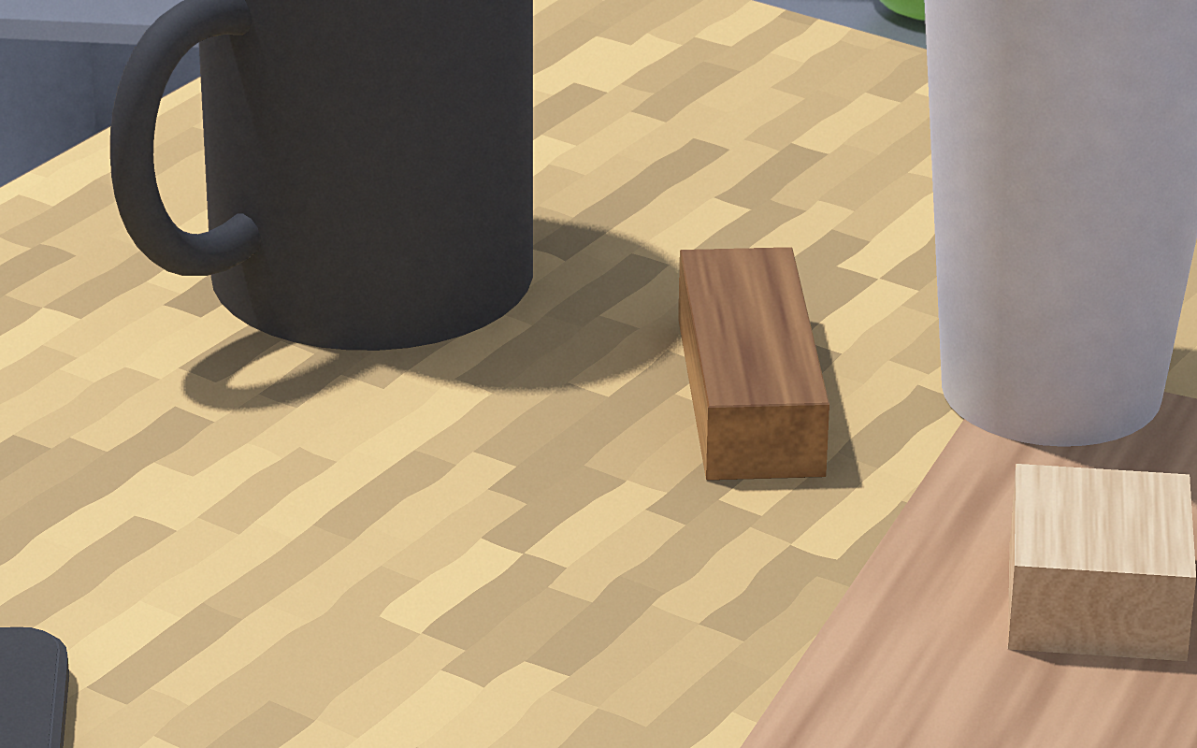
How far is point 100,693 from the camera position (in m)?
0.729

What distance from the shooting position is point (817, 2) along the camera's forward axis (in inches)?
66.67

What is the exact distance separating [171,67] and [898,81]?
0.810 feet

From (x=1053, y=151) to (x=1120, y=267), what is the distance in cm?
3.4

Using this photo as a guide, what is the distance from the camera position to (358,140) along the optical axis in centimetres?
82.1

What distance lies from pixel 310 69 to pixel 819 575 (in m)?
0.164

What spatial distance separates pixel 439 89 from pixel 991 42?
13.2 cm

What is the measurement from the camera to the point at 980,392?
2.671ft

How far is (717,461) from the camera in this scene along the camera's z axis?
2.618 feet

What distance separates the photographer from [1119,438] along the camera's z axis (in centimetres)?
81.6

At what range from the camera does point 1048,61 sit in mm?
757

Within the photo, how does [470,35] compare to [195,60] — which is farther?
[195,60]

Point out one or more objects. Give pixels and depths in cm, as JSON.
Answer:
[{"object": "mug", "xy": [344, 164], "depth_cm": 82.4}]

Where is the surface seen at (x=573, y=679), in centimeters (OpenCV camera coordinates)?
(-0.5, 6.2, 73.4)

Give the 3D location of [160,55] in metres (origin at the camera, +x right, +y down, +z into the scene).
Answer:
(-0.097, -0.070, 0.800)

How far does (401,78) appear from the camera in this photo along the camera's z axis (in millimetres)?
815

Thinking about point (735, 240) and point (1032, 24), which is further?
point (735, 240)

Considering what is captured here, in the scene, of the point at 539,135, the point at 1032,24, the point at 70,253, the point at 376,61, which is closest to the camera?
the point at 1032,24
